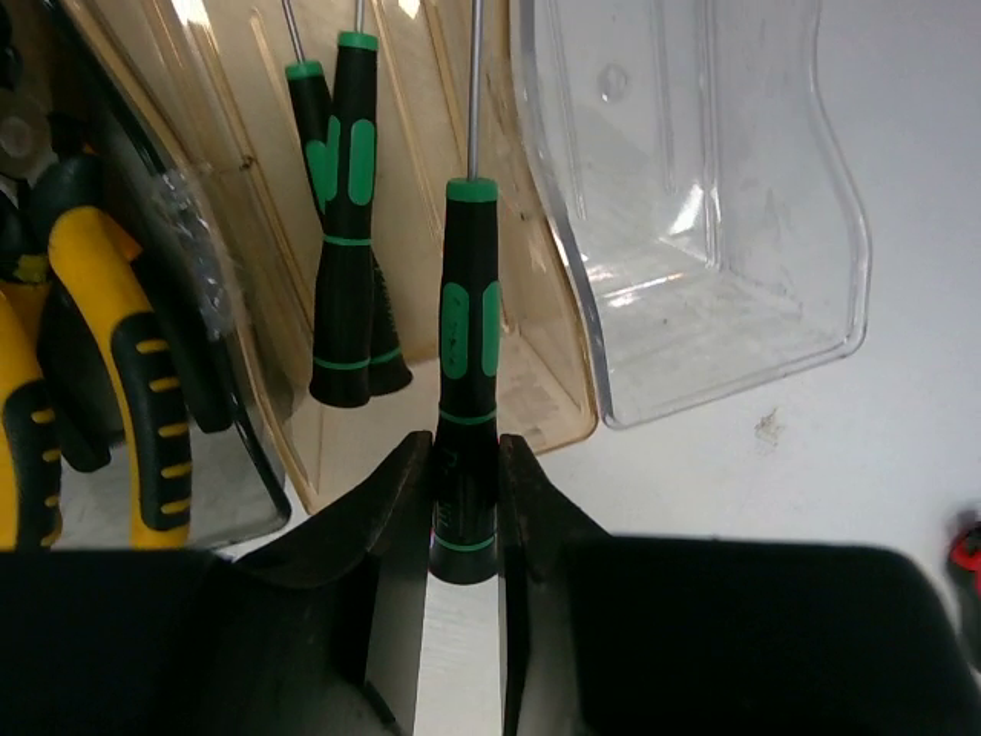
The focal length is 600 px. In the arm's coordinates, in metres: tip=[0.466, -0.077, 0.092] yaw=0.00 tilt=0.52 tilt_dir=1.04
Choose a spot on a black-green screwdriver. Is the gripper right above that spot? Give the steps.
Black-green screwdriver: pixel (468, 307)
Where the gripper would land: (462, 446)
Gap right in the picture ≈ -0.001 m
Gap up in the picture ≈ 0.040 m
Picture right, in the arm's axes = (cos(yaw), sin(yaw)) = (cos(0.00), sin(0.00)) = (1.000, 0.000)
Picture up, in the arm's axes = (-sin(yaw), cos(yaw)) = (0.000, 1.000)
Move = gap right × picture right + gap up × picture up = -0.001 × (1.000, 0.000) + 0.040 × (0.000, 1.000) = (-0.001, 0.040) m
Goal = tip + move = (0.466, -0.077) + (-0.001, 0.040) = (0.465, -0.037) m
Length of the move = √((-0.001)² + 0.040²) = 0.040 m
Lined up (within 0.02 m)? 0.040 ≥ 0.02, so no
